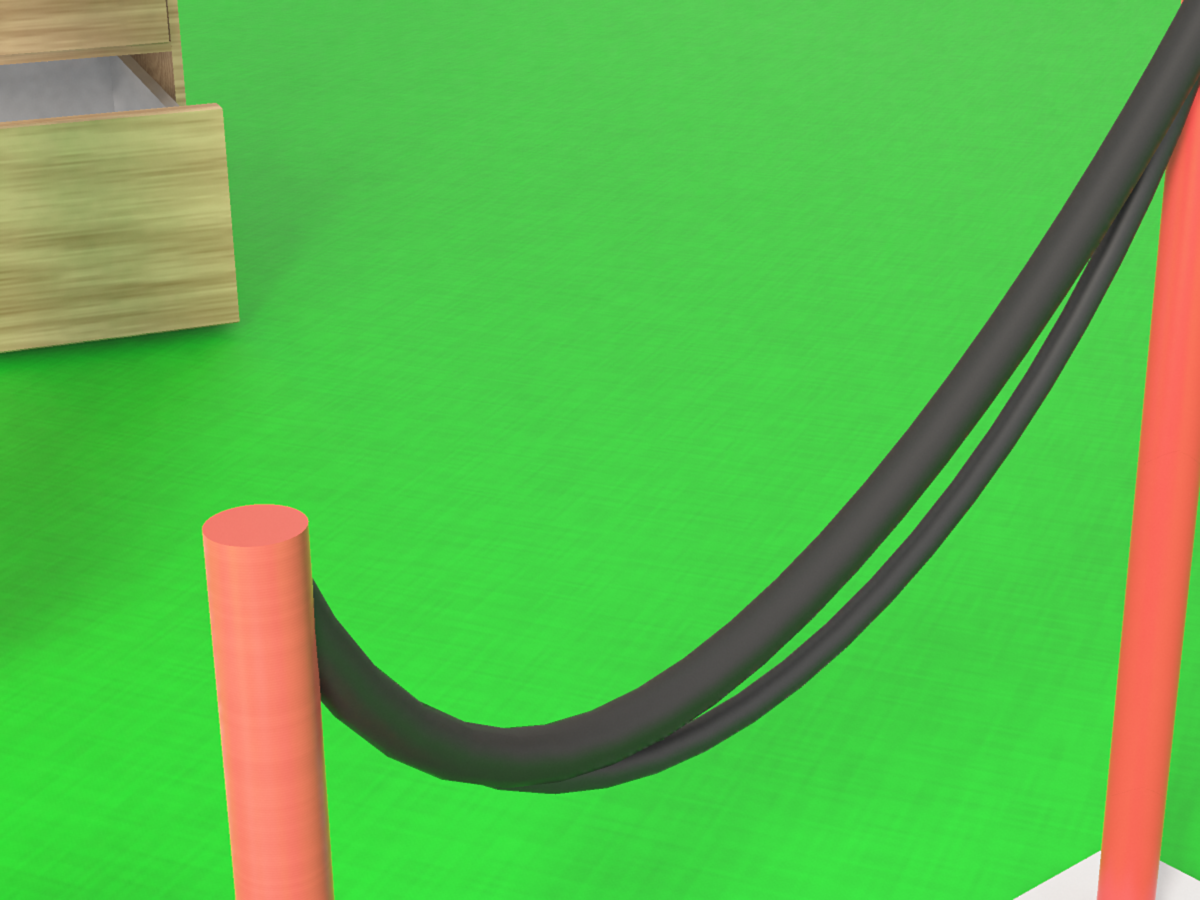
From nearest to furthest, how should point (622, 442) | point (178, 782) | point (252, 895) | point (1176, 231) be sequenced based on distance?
point (252, 895)
point (1176, 231)
point (178, 782)
point (622, 442)

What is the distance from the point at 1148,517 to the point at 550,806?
0.24 metres

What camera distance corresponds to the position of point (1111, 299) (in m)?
1.17

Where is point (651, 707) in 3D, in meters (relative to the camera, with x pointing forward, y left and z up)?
(0.423, -0.011, -0.053)

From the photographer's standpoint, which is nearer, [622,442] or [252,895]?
[252,895]

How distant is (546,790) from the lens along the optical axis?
1.350 feet

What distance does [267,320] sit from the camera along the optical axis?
1.15 meters

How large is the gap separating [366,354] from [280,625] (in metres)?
0.75

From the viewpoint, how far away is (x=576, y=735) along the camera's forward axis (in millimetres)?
411

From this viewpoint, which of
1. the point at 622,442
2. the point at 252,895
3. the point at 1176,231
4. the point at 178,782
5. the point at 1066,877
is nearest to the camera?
the point at 252,895

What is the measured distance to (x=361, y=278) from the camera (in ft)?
4.02

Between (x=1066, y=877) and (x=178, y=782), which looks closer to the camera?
(x=1066, y=877)

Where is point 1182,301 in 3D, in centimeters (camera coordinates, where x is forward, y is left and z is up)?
(50.3, -14.3, 3.7)

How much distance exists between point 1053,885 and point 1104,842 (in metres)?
0.04

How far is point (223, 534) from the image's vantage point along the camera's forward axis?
1.141 ft

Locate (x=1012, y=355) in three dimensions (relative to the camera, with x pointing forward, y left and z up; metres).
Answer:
(0.463, -0.093, 0.021)

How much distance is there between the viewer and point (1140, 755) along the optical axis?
0.55 metres

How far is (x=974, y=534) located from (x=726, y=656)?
457 millimetres

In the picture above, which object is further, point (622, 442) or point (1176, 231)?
point (622, 442)

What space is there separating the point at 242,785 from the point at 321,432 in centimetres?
63.5

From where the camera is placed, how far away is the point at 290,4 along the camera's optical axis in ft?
7.00

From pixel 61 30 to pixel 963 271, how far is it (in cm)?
54.7

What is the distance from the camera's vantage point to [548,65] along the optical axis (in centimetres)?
181.9
